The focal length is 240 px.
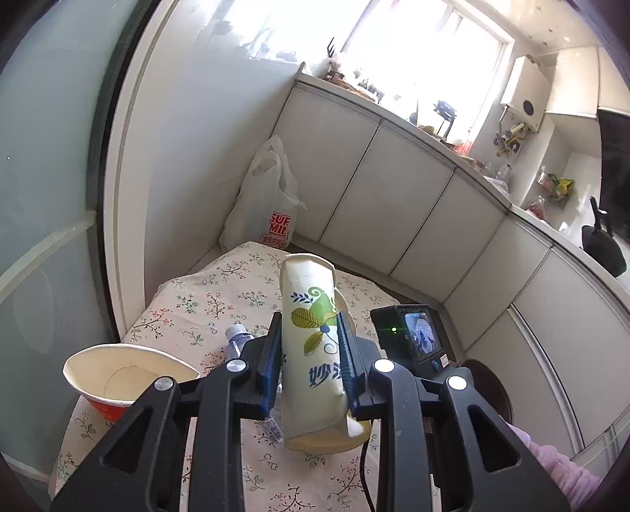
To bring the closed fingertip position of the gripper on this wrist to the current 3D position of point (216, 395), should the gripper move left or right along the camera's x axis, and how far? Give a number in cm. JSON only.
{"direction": "left", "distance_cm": 2.8}

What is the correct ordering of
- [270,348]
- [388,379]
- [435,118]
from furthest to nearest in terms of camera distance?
1. [435,118]
2. [270,348]
3. [388,379]

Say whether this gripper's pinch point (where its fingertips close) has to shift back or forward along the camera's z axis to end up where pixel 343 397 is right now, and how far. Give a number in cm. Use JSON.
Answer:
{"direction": "back", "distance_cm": 4.9}

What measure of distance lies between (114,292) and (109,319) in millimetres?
47

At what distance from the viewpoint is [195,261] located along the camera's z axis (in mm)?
801

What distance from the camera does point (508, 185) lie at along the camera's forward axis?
4.141ft

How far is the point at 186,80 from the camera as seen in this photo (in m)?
0.304

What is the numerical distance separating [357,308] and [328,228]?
0.645 meters

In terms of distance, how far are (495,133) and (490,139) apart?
0.074 metres

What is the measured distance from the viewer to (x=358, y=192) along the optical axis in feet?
3.422

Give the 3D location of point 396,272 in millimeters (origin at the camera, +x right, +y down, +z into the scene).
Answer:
(450, 61, 1220)

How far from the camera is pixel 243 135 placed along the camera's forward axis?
2.276 ft

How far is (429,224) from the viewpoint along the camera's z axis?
3.500 feet

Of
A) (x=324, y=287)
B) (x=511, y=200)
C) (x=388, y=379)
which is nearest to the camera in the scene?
(x=388, y=379)

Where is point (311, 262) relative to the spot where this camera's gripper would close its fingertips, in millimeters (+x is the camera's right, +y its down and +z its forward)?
(1, -34, 9)

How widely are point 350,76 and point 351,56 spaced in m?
0.176

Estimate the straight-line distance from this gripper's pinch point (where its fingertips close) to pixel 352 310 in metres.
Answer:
0.442

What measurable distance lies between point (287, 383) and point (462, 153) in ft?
6.037

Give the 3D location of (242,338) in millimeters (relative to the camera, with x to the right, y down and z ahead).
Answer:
(-93, 106, 311)

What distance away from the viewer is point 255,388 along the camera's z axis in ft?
0.233

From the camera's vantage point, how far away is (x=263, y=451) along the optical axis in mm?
227

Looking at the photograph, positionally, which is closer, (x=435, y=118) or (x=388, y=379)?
(x=388, y=379)

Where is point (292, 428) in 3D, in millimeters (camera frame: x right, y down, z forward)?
(-7, 65, 78)

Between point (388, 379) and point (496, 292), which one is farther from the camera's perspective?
point (496, 292)

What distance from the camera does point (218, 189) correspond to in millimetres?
731

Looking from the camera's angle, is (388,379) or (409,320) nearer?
(388,379)

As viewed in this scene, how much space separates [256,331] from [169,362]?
197mm
